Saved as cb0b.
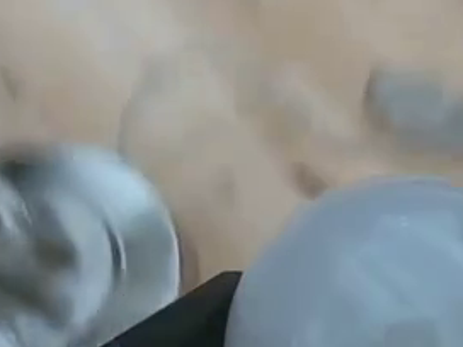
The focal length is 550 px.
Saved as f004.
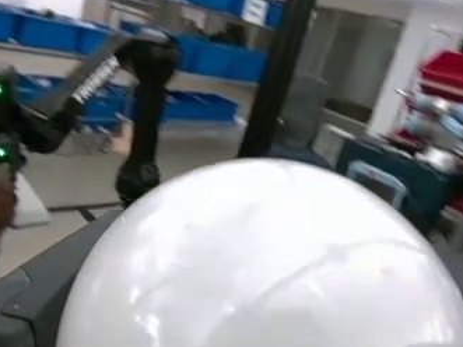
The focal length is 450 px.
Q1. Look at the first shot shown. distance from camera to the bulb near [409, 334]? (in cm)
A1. About 6.6 centimeters.

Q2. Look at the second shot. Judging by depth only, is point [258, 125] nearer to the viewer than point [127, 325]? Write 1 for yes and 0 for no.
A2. 0

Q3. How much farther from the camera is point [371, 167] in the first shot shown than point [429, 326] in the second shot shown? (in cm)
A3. 21.5 centimeters.

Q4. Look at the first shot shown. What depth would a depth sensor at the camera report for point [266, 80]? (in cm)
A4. About 31.3 centimeters.

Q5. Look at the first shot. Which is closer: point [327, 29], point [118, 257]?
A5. Point [118, 257].

